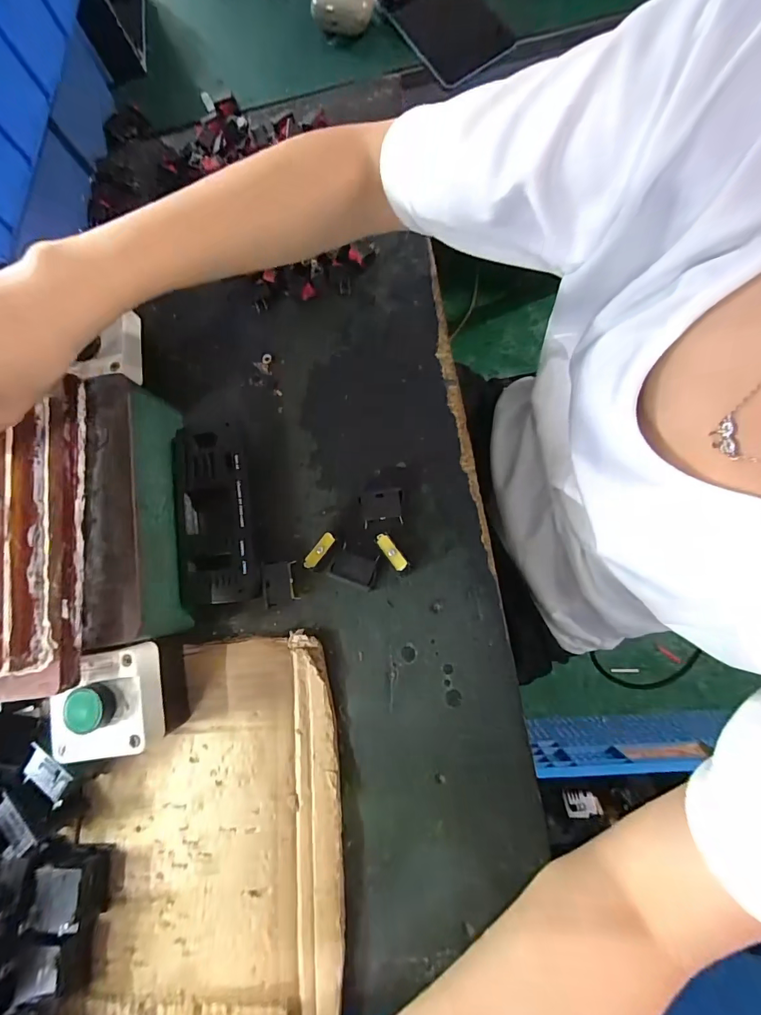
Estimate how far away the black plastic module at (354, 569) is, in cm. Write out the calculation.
Opposite edges: (330, 563), (377, 574)
Real size ≈ 3.8 cm
Size in pixels = √((377 - 330)² + (574 - 563)²) = 48 px
Focal length ≈ 420 px
Distance = focal length × real size / size in pixels = 420 × 3.8 / 48 = 33.2 cm
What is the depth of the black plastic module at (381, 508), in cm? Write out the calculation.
Opposite edges: (360, 509), (402, 509)
Real size ≈ 3.3 cm
Size in pixels = 402 - 360 = 42 px
Distance = focal length × real size / size in pixels = 420 × 3.3 / 42 = 33.0 cm
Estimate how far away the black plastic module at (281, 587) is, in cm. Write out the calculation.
Opposite edges: (279, 562), (279, 606)
Real size ≈ 3.5 cm
Size in pixels = 606 - 562 = 44 px
Distance = focal length × real size / size in pixels = 420 × 3.5 / 44 = 33.4 cm
